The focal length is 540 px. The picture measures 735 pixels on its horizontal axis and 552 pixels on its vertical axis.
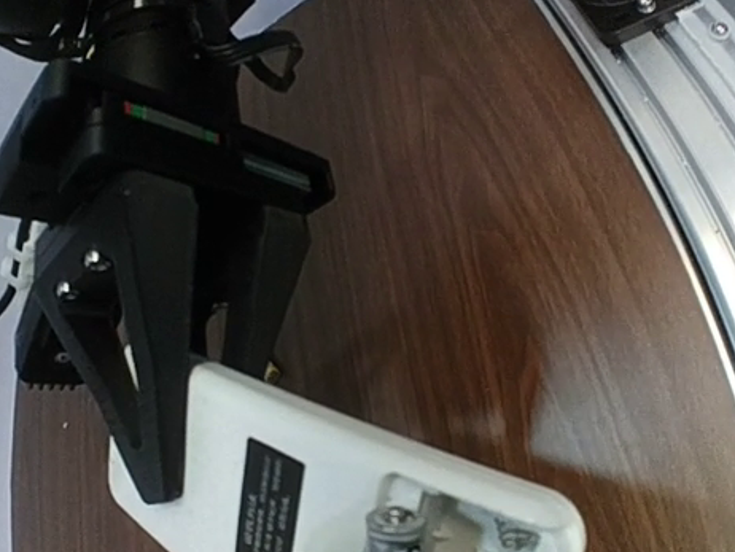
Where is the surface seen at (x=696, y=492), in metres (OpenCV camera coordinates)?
(0.138, 0.088, 0.182)

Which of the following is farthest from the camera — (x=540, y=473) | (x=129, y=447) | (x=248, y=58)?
(x=540, y=473)

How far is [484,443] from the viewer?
24.4cm

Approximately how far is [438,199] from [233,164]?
0.622 ft

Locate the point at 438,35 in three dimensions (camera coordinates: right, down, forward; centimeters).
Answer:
(5.1, -17.3, 35.8)

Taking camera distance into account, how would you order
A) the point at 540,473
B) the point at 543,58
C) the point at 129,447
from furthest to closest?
the point at 543,58 > the point at 540,473 > the point at 129,447

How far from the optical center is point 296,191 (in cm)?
15.7

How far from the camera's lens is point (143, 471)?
0.118 metres

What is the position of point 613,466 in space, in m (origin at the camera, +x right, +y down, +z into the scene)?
(0.108, 0.082, 0.206)

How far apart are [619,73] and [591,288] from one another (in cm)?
12.9

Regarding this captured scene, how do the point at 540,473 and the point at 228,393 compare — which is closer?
the point at 228,393

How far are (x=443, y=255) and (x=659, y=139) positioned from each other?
0.134 meters

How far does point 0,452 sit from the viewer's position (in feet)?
1.829

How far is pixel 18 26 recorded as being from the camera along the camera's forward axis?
13.9cm

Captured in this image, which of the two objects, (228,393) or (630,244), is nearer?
(228,393)

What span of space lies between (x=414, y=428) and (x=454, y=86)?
215 mm

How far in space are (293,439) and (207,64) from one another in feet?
0.372

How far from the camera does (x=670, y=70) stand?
251 mm

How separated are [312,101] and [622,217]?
0.262 meters

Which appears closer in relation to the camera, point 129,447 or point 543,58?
point 129,447

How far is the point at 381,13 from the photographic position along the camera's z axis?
1.326ft

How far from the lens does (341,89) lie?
39.5 centimetres

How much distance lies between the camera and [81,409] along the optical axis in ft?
1.515
